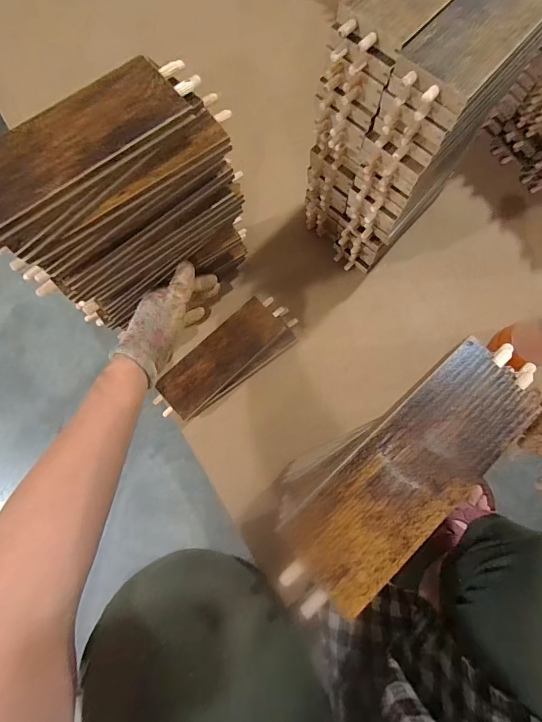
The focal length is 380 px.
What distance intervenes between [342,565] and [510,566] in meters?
0.122

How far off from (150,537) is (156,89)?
1.973ft

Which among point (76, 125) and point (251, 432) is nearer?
point (76, 125)

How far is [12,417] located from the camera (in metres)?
0.689

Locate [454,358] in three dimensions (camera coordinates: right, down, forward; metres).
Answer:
(0.126, -0.002, 0.251)

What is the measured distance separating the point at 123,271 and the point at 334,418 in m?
0.308

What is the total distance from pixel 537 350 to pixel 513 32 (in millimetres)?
332

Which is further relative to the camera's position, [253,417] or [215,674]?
[253,417]

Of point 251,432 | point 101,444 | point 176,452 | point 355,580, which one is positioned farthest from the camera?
point 176,452

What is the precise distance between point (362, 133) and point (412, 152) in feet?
0.176

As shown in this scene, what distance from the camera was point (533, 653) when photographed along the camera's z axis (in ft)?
0.744

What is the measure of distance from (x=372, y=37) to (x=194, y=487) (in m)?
0.622

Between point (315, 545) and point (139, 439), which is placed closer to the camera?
point (315, 545)

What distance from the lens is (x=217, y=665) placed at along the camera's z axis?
255 millimetres

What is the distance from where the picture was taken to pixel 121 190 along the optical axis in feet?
0.954

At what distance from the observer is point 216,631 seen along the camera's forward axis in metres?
0.262

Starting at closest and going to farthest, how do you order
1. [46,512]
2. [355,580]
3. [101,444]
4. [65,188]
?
1. [355,580]
2. [65,188]
3. [46,512]
4. [101,444]

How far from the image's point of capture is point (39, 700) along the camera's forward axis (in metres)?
0.234

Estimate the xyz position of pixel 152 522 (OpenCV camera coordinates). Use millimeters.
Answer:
(-181, 248, 640)

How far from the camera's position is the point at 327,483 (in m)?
0.243

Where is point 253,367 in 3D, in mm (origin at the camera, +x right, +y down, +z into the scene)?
(-21, 6, 516)

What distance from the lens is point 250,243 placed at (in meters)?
0.564

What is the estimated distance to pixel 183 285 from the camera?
0.412m
